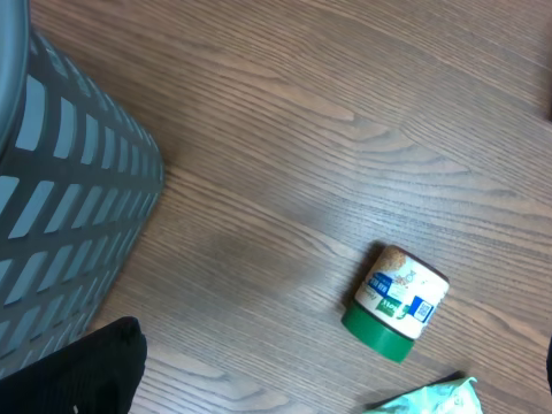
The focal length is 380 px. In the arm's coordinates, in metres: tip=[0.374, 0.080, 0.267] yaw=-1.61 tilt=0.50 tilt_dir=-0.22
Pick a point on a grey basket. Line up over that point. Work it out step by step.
Grey basket: pixel (61, 167)
Going straight down, the gripper lands at: (298, 250)
Error right in the picture ≈ -0.104 m
Error up in the picture ≈ 0.051 m
Picture right, in the arm's axes = (cos(yaw), sin(yaw)) = (cos(-1.61), sin(-1.61)) = (-0.039, -0.999)
Picture up, in the arm's axes = (-sin(yaw), cos(yaw)) = (0.999, -0.039)
Move = error right × picture right + error up × picture up = -0.104 × (-0.039, -0.999) + 0.051 × (0.999, -0.039) = (0.055, 0.102) m
New position = tip + move = (0.374, 0.080) + (0.055, 0.102) = (0.429, 0.182) m
Length of the move = √(0.055² + 0.102²) = 0.116 m
Lined up before the move (within 0.02 m)? 0.116 ≥ 0.02, so no
